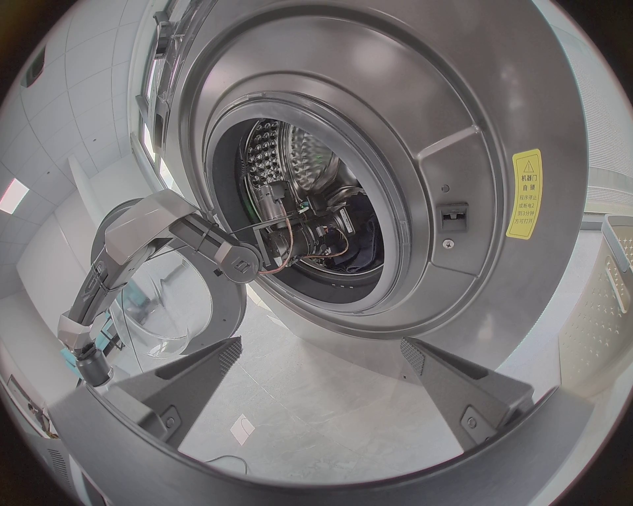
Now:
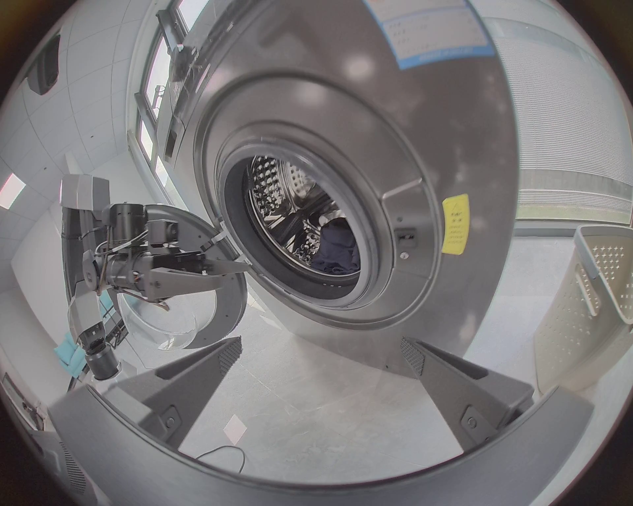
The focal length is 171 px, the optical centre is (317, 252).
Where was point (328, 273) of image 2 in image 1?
[340, 272]
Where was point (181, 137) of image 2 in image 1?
[167, 120]
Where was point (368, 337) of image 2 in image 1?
[385, 346]
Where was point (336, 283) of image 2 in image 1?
[349, 283]
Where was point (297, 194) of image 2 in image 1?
[301, 185]
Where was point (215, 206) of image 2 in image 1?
[207, 197]
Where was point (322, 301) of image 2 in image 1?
[332, 305]
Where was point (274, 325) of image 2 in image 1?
[279, 328]
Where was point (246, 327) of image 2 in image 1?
[249, 330]
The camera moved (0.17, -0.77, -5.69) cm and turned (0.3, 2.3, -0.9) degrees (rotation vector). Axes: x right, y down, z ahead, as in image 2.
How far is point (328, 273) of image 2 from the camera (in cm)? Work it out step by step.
In image 1: (340, 272)
Lens distortion: small
With the camera's turn undone = (340, 272) rotated by (-0.3, -2.3, 0.9) degrees = (333, 273)
Disparity in x = 333 − 328 = 5 px, too small to triangulate
Estimated depth ≈ 39.4 cm
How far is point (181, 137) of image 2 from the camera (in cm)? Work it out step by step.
In image 1: (167, 120)
Lens distortion: too large to triangulate
Estimated depth ≈ 22.6 cm
